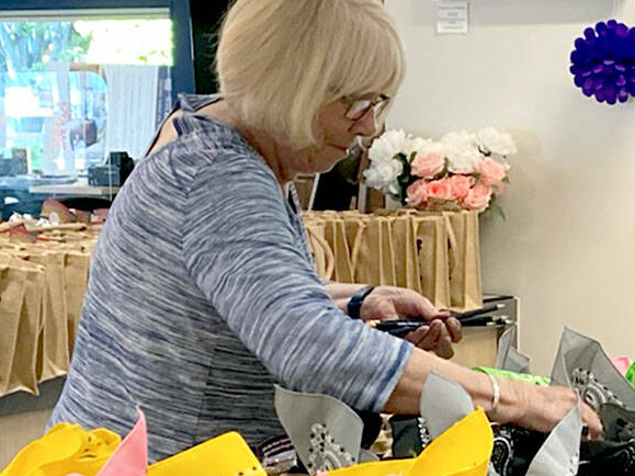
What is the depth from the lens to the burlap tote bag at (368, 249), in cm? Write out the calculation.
Edge pixels: (370, 213), (370, 283)
Real size parallel to the image plane ≈ 22.3 cm
Size in the image = 283 - 213 = 70 px
Focal length ≈ 1720 px
Distance from the camera = focal length · real size / size in the image = 1720 · 22.3 / 70 = 547.9 cm
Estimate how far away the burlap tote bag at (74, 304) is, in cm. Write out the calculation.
Edge pixels: (70, 250), (70, 350)
Real size parallel to the image plane ≈ 26.4 cm
Size in the image = 350 - 250 = 100 px
Distance from the camera = focal length · real size / size in the image = 1720 · 26.4 / 100 = 454.1 cm
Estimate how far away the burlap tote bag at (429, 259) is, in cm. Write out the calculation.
Edge pixels: (435, 212), (435, 305)
Real size parallel to the image plane ≈ 30.3 cm
Size in the image = 305 - 212 = 93 px
Distance from the camera = focal length · real size / size in the image = 1720 · 30.3 / 93 = 560.4 cm
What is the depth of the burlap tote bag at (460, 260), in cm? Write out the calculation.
Edge pixels: (460, 211), (464, 310)
Real size parallel to the image plane ≈ 33.4 cm
Size in the image = √((464 - 460)² + (310 - 211)²) = 99 px
Distance from the camera = focal length · real size / size in the image = 1720 · 33.4 / 99 = 580.3 cm
